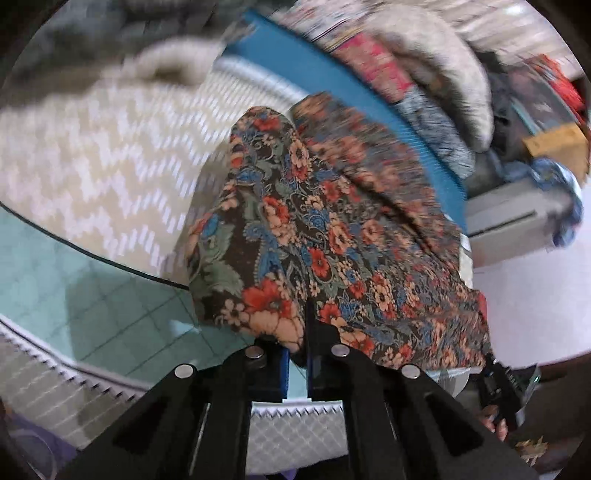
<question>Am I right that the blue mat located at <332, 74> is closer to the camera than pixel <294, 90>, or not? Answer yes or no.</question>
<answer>No</answer>
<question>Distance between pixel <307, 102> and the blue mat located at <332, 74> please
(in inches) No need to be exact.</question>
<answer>10 inches</answer>
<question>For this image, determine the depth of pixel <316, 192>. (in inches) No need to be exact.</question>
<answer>8 inches</answer>
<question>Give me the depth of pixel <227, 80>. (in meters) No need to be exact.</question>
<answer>0.24 meters</answer>
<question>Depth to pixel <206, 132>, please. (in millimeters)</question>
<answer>201 millimeters</answer>
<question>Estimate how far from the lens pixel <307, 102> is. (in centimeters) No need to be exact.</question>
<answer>28 centimeters</answer>
